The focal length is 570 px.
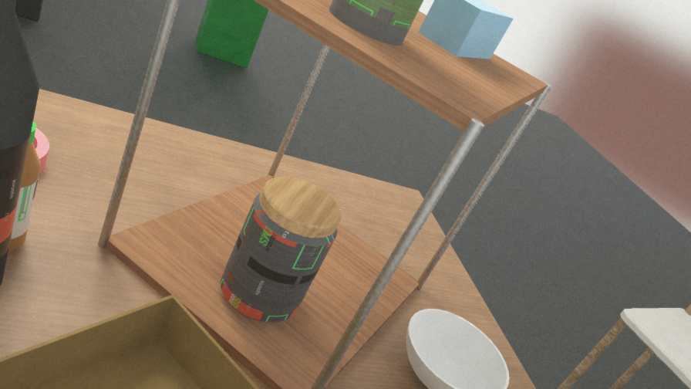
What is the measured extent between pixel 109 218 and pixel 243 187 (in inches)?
8.87

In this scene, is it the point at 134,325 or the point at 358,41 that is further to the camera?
the point at 134,325

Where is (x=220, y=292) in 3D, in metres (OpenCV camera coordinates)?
(-0.126, 0.099, 0.574)

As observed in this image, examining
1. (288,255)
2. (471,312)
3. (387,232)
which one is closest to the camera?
(288,255)

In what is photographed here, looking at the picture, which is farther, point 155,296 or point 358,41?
point 155,296

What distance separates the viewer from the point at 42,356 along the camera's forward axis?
400mm

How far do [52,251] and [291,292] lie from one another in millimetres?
229

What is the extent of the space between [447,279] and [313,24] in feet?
1.630

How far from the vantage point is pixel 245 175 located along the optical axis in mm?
805

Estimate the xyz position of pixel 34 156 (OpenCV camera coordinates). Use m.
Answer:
(-0.266, -0.033, 0.488)

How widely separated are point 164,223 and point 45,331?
0.186 meters

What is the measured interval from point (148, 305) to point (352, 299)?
0.853 ft

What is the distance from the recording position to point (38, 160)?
495 mm

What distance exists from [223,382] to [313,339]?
0.133 meters

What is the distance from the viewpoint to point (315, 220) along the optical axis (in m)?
0.518

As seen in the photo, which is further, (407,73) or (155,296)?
(155,296)

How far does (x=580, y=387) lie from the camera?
7.214 ft

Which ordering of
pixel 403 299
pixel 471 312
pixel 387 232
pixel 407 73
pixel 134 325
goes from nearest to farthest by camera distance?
1. pixel 407 73
2. pixel 134 325
3. pixel 403 299
4. pixel 471 312
5. pixel 387 232

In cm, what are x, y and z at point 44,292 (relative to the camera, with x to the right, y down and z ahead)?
(-26.2, 8.6, 49.6)

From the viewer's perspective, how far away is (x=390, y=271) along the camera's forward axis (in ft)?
1.384

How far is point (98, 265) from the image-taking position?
0.549m

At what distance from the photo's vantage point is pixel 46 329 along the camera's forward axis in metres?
0.467

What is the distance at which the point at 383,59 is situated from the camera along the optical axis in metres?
0.401
